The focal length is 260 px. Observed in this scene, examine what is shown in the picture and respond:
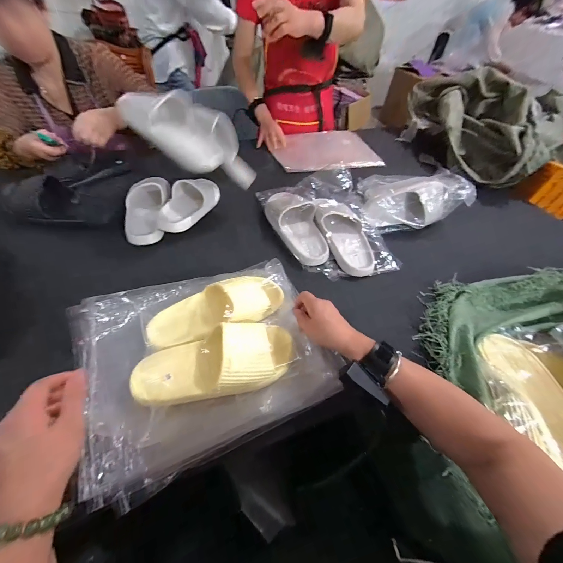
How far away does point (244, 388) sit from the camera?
1.344 feet

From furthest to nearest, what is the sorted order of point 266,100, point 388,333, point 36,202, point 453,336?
point 266,100
point 36,202
point 388,333
point 453,336

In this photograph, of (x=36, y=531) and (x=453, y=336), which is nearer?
(x=36, y=531)

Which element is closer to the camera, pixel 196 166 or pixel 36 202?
pixel 196 166

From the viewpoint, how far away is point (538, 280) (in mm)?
559

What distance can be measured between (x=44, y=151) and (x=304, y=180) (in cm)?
73.1

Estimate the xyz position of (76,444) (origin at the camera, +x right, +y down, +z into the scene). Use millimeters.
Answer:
(-207, 165, 263)

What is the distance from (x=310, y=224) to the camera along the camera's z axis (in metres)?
0.669

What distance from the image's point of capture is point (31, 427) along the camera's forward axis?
244mm

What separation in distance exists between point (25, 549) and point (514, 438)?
477 millimetres

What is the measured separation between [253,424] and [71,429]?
235mm

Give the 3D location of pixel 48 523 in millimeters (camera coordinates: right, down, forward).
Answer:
(-199, 207, 222)

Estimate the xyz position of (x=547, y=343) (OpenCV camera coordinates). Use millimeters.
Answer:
(549, 127, 536)

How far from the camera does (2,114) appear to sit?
82.5cm

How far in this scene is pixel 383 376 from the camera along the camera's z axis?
36.4cm

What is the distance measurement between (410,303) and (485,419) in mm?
279

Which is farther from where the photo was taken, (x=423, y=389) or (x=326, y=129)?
(x=326, y=129)

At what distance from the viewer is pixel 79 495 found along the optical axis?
1.112ft

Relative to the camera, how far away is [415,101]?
1096 millimetres

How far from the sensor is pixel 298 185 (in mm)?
757

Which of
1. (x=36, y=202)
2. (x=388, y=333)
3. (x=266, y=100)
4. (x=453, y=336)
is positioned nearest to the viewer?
(x=453, y=336)

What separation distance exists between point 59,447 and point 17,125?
1.092 metres

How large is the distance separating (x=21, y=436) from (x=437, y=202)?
0.856 meters
